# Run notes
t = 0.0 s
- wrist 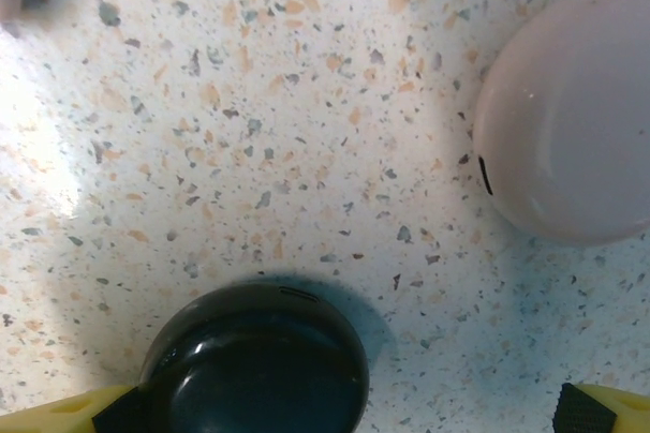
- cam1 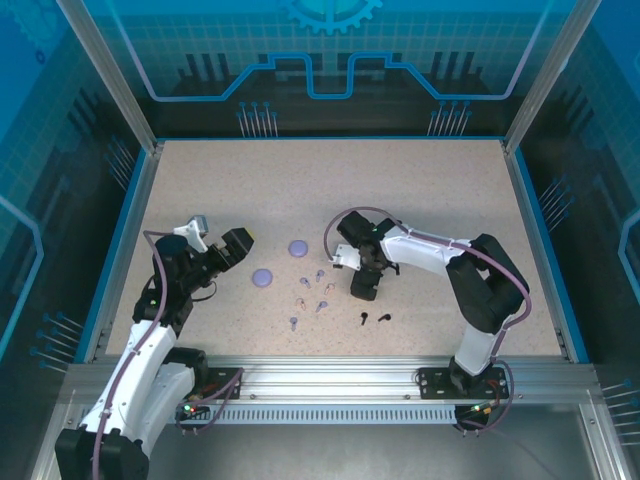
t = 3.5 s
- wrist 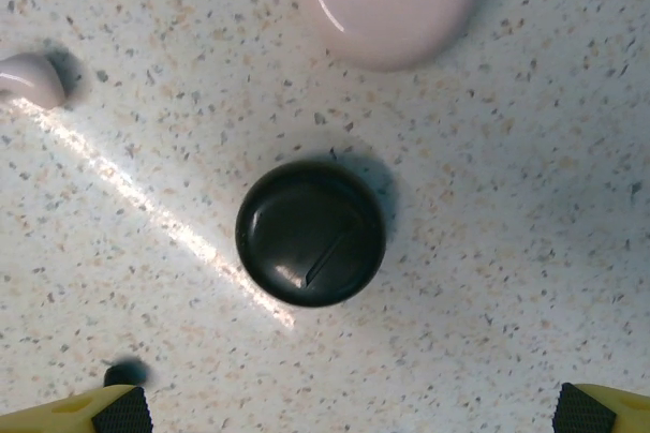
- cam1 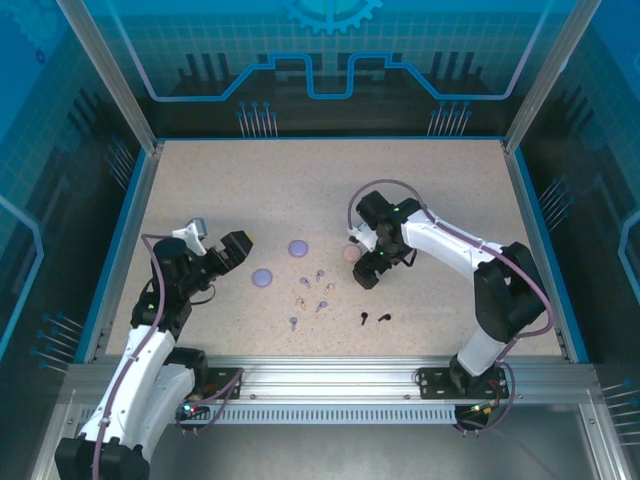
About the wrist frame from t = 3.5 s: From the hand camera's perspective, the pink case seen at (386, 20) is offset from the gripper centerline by eight centimetres up.
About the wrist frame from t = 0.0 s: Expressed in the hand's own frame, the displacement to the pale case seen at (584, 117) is four centimetres right, six centimetres up and one centimetre forward.
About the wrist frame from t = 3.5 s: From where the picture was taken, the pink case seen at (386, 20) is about eleven centimetres away.
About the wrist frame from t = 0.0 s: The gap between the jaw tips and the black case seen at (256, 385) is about two centimetres.
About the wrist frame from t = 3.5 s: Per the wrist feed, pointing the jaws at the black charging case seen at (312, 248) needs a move up.
